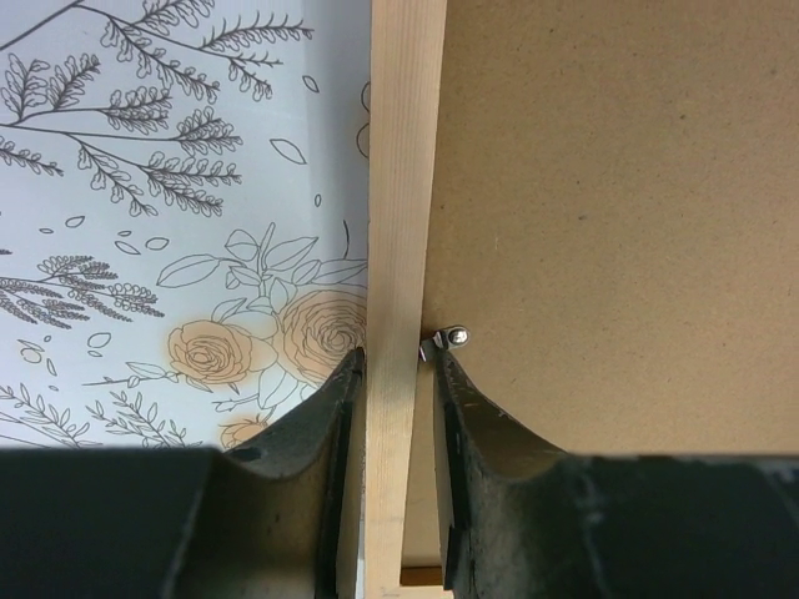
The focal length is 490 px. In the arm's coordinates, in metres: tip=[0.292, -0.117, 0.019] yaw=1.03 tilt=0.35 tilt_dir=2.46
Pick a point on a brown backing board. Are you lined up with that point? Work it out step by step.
Brown backing board: at (614, 243)
Where the gripper would land: (400, 365)
Offset right in the image ≈ 0.062 m
Offset up in the image ≈ 0.036 m
Image right, in the arm's axes = (cos(yaw), sin(yaw)) = (cos(1.03), sin(1.03)) = (0.515, 0.857)
Image up, in the arm's axes = (-sin(yaw), cos(yaw)) = (-0.857, 0.515)
Move = offset right × image right + offset up × image up = 0.062 × (0.515, 0.857) + 0.036 × (-0.857, 0.515) = (0.001, 0.072) m
New position = tip + move = (0.292, -0.117) + (0.001, 0.072) = (0.293, -0.045) m
Length of the move = √(0.001² + 0.072²) = 0.072 m
Lined up (within 0.02 m)? 0.072 ≥ 0.02, so no
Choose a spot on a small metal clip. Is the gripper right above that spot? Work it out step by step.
Small metal clip: at (451, 337)
Where the gripper would land: (400, 365)
Offset right in the image ≈ 0.016 m
Offset up in the image ≈ 0.007 m
Image right, in the arm's axes = (cos(yaw), sin(yaw)) = (cos(1.03), sin(1.03)) = (0.515, 0.857)
Image up, in the arm's axes = (-sin(yaw), cos(yaw)) = (-0.857, 0.515)
Move = offset right × image right + offset up × image up = 0.016 × (0.515, 0.857) + 0.007 × (-0.857, 0.515) = (0.002, 0.017) m
New position = tip + move = (0.292, -0.117) + (0.002, 0.017) = (0.294, -0.100) m
Length of the move = √(0.002² + 0.017²) = 0.017 m
Lined up (within 0.02 m)? 0.017 < 0.02, so yes
